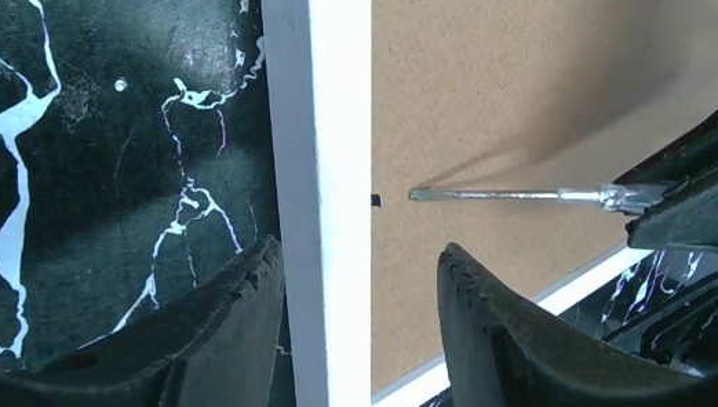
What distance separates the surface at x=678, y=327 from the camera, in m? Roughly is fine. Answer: The surface at x=678, y=327 sits 0.49 m from the camera.
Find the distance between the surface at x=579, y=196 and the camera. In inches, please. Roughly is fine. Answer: The distance from the camera to the surface at x=579, y=196 is 8 in.
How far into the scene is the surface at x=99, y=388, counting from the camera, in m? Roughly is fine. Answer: The camera sees the surface at x=99, y=388 at a depth of 0.05 m.
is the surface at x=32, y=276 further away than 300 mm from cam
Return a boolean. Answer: False
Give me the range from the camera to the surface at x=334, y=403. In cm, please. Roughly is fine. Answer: Measured from the camera, the surface at x=334, y=403 is 21 cm away.
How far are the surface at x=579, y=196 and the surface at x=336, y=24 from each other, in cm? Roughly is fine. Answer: As the crow flies, the surface at x=579, y=196 to the surface at x=336, y=24 is 11 cm.
